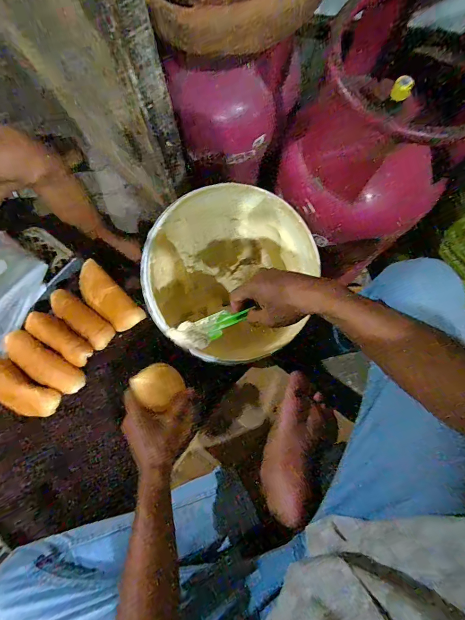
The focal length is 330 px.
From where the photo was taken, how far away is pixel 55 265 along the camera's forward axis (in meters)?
0.75

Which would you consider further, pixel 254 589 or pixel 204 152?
pixel 204 152

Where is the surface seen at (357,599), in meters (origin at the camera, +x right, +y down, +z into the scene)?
(0.116, 0.269, 0.310)

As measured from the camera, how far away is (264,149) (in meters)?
0.66

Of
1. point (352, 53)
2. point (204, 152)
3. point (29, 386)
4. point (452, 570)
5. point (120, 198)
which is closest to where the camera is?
point (452, 570)

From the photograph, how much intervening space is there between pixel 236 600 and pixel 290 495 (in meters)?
0.15

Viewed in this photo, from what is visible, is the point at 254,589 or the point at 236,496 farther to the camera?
the point at 236,496

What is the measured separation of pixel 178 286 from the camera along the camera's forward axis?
2.250ft

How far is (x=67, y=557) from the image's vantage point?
0.47 meters

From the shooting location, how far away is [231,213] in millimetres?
638

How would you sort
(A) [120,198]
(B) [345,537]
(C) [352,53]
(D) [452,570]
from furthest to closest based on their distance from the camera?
1. (A) [120,198]
2. (C) [352,53]
3. (B) [345,537]
4. (D) [452,570]

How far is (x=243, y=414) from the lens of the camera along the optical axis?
1.955 feet

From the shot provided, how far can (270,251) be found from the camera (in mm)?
660

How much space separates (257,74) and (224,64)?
0.06 metres

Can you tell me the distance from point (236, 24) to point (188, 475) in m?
0.75

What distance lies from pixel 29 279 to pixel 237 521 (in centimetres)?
58.9

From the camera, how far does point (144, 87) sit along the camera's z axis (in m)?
0.49

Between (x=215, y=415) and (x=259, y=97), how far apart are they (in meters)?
0.59

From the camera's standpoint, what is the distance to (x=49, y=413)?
0.59m

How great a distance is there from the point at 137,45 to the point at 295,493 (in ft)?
2.15

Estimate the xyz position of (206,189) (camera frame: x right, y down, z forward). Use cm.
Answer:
(-4.5, -21.1, 58.6)

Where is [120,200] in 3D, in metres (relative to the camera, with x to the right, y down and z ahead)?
(-0.355, -0.348, 1.056)
